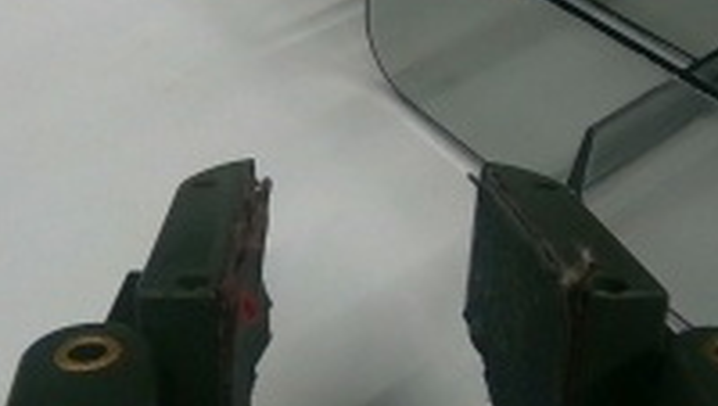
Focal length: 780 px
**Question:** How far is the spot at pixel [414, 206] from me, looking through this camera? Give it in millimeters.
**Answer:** 157 millimeters

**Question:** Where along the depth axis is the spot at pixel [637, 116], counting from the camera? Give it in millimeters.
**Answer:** 123 millimeters

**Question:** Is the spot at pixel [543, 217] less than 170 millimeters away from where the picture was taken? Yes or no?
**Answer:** yes

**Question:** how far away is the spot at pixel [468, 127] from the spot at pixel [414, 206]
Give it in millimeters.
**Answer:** 20 millimeters

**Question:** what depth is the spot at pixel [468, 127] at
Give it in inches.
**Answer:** 6.4 inches

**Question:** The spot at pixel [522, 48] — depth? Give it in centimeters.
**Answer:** 13.6 centimeters

